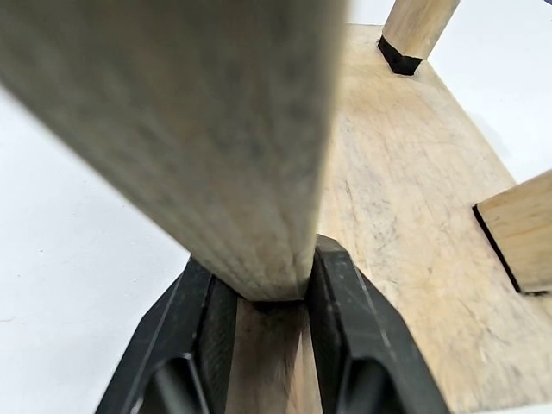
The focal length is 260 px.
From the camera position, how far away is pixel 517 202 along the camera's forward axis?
0.320 ft

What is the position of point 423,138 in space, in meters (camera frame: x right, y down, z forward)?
(0.082, -0.047, 0.144)

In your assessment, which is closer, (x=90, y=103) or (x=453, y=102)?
(x=90, y=103)

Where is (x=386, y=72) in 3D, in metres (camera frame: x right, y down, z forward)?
(0.080, -0.107, 0.186)

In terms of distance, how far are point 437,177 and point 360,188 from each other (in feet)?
0.131

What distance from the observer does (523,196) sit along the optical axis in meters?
0.095

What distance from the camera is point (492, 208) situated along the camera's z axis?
0.353 ft

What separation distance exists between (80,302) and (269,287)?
7.6cm

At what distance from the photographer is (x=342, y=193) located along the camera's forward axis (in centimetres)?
11.8

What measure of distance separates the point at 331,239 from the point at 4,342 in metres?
0.118

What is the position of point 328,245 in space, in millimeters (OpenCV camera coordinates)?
(16, 6, 75)

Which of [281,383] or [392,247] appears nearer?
[281,383]

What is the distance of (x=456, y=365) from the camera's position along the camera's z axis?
83mm

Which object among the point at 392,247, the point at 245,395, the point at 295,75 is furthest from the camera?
the point at 392,247

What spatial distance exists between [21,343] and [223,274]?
0.085 meters

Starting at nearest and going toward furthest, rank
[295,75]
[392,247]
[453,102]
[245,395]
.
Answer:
[295,75] → [245,395] → [392,247] → [453,102]

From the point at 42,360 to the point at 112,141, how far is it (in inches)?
3.69

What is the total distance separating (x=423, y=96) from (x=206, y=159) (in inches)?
7.25

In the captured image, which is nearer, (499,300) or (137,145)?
(137,145)

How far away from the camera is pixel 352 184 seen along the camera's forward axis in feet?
0.399

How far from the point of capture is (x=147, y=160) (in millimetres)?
40

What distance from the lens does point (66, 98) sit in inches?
1.28

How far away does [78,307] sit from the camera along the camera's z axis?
0.096m
